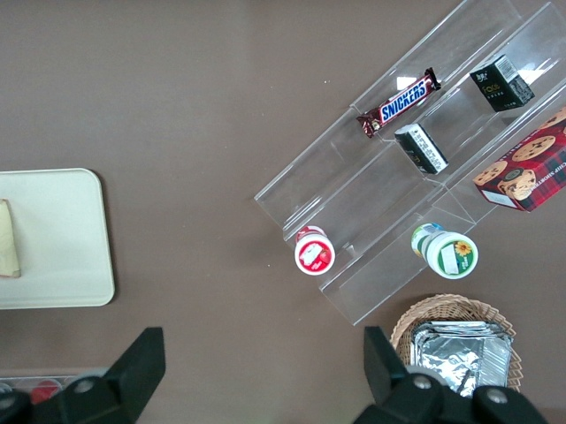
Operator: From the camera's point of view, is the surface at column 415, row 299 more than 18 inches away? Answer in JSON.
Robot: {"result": true}
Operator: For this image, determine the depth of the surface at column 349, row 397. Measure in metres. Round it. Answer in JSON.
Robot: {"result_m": 0.67}
